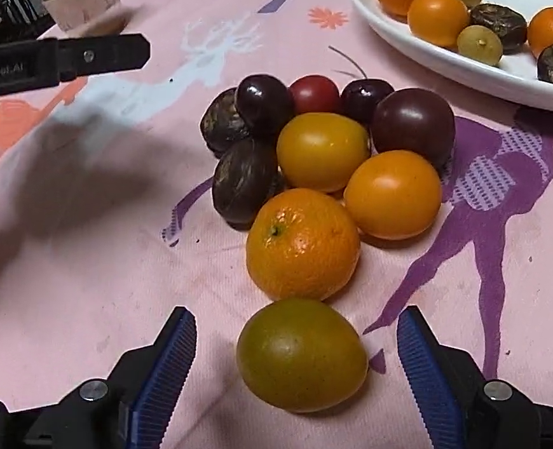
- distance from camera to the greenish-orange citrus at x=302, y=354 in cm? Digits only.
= 10.7
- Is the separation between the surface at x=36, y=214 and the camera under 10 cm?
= no
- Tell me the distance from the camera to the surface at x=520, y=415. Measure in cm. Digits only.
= 6.2
